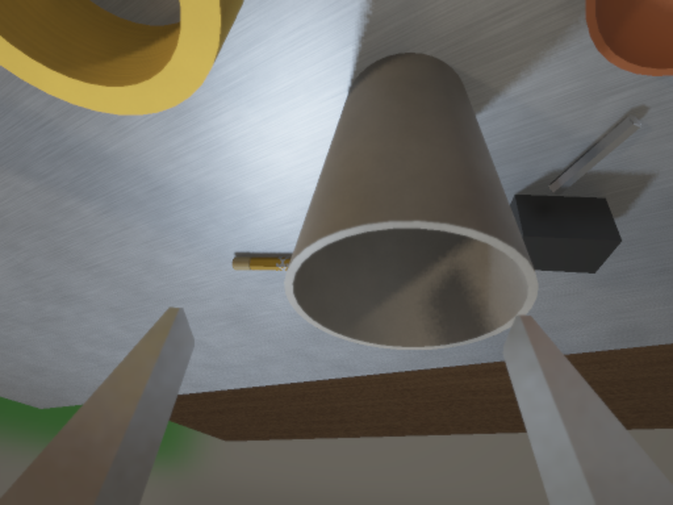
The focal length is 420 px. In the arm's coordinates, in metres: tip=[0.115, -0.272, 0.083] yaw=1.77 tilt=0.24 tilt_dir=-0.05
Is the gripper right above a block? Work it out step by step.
Block: at (565, 232)
Going straight down, the gripper lands at: (368, 87)
Error right in the picture ~ 0.114 m
Error up in the picture ~ -0.075 m
Picture right, in the arm's axes = (cos(yaw), sin(yaw)) = (cos(1.77), sin(1.77)) = (-0.198, 0.980)
Picture up, in the arm's axes = (-sin(yaw), cos(yaw)) = (-0.980, -0.198)
Move = error right * picture right + error up * picture up = 0.114 * (-0.198, 0.980) + (-0.075) * (-0.980, -0.198) = (0.051, 0.127) m
New position = tip + move = (0.115, -0.272) + (0.051, 0.127) = (0.166, -0.145) m
Distance to move = sqrt(0.051**2 + 0.127**2) = 0.137 m
Lined up (within 0.02 m)? 0.137 >= 0.02, so no
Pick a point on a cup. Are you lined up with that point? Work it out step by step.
Cup: at (409, 180)
Going straight down, the gripper lands at: (368, 87)
Error right in the picture ~ 0.015 m
Error up in the picture ~ 0.019 m (measured in the arm's xy plane; from this camera angle, the point appears below the landing spot)
Picture right, in the arm's axes = (cos(yaw), sin(yaw)) = (cos(1.77), sin(1.77)) = (-0.198, 0.980)
Picture up, in the arm's axes = (-sin(yaw), cos(yaw)) = (-0.980, -0.198)
Move = error right * picture right + error up * picture up = 0.015 * (-0.198, 0.980) + 0.019 * (-0.980, -0.198) = (-0.022, 0.011) m
New position = tip + move = (0.115, -0.272) + (-0.022, 0.011) = (0.093, -0.261) m
Distance to move = sqrt((-0.022)**2 + 0.011**2) = 0.025 m
Lined up (within 0.02 m)? 0.025 >= 0.02, so no
